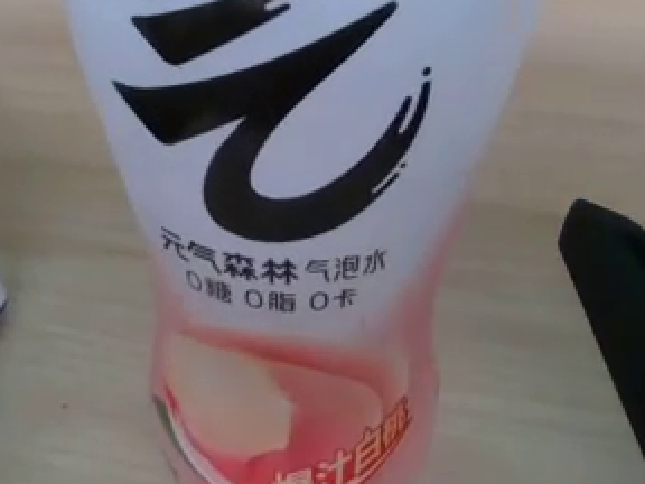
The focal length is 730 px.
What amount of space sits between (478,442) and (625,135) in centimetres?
14.4

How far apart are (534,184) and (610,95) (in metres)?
0.062

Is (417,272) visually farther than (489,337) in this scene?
No

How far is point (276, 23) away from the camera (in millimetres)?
81

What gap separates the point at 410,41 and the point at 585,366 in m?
0.164

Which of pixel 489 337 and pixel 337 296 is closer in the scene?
pixel 337 296

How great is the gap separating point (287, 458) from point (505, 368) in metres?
0.101

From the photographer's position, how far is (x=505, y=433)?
0.685ft

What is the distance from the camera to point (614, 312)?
11.0cm

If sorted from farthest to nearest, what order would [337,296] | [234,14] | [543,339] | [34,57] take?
1. [34,57]
2. [543,339]
3. [337,296]
4. [234,14]

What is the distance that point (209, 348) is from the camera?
12.7 centimetres

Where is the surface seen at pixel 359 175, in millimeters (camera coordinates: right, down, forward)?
(4, -9, 96)

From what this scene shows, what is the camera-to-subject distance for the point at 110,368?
21.8cm

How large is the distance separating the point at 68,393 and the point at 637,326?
164 millimetres

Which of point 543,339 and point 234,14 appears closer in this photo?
point 234,14

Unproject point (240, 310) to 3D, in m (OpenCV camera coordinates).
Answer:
(-0.013, 0.011, 0.115)

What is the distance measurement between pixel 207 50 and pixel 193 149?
15 mm

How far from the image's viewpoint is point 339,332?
0.120m

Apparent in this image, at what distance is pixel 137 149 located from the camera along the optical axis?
0.322ft

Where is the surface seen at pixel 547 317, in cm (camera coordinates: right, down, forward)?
(6.8, 2.3, 23.4)

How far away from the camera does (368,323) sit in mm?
121

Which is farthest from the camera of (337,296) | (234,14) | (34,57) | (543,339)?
(34,57)

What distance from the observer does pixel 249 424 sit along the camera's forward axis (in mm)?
136
